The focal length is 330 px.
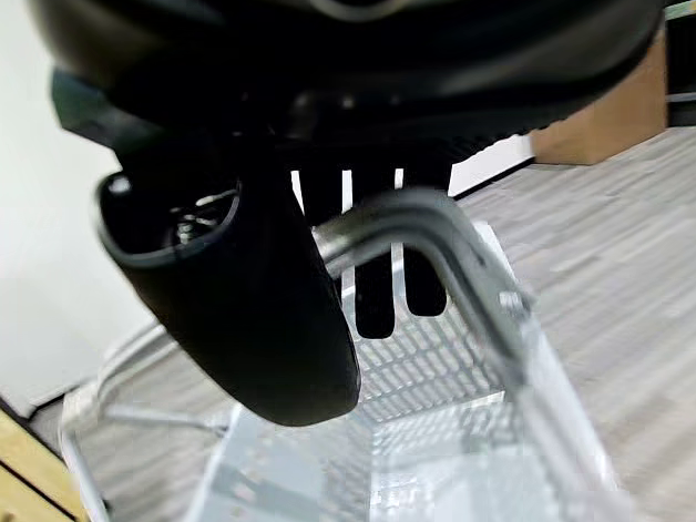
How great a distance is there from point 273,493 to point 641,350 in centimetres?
87.9

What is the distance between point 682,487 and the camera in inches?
20.48

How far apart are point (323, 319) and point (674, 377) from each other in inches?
37.44

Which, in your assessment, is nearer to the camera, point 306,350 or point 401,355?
point 306,350

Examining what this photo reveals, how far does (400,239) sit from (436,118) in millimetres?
33

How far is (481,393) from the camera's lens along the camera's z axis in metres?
0.44

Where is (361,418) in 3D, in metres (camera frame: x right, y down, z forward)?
(0.019, 0.218, 0.454)

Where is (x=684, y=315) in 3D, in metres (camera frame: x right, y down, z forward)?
(0.818, 0.132, 0.803)

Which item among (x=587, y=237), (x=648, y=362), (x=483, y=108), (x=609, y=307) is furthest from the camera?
(x=587, y=237)

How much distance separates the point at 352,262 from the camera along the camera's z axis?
0.09m

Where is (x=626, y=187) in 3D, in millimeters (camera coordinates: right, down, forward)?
(1228, -321, 1485)

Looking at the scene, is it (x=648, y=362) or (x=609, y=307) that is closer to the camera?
(x=648, y=362)

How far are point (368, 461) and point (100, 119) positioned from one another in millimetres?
473

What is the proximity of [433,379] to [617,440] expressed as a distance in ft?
1.55

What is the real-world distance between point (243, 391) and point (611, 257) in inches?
53.87

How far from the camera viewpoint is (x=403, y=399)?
46.0cm

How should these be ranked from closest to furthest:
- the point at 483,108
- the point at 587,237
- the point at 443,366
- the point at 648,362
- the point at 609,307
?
the point at 483,108 → the point at 443,366 → the point at 648,362 → the point at 609,307 → the point at 587,237

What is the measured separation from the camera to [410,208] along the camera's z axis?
0.267 feet

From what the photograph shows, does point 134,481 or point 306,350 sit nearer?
point 306,350

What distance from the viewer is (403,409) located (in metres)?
0.47

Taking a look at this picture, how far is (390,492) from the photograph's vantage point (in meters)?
0.40

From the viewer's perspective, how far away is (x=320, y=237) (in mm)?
83

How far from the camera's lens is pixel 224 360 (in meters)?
0.06
